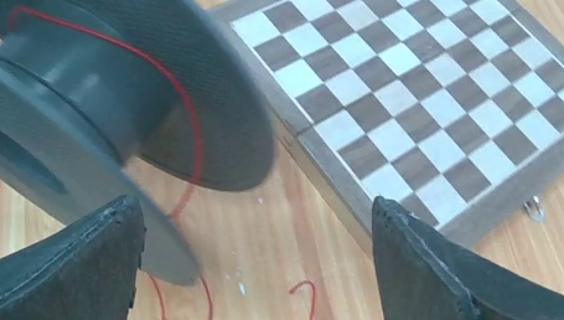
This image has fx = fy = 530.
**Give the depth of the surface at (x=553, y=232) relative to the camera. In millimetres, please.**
442 millimeters.

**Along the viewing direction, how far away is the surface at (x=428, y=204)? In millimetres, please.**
407 millimeters.

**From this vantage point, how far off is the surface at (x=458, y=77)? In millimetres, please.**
471 millimeters.

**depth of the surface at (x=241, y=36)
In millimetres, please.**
455 millimeters.

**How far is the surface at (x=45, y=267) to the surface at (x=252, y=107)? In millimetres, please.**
131 millimeters.

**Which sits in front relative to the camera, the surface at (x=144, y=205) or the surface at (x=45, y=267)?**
The surface at (x=45, y=267).

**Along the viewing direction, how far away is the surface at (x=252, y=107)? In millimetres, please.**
215 millimeters.

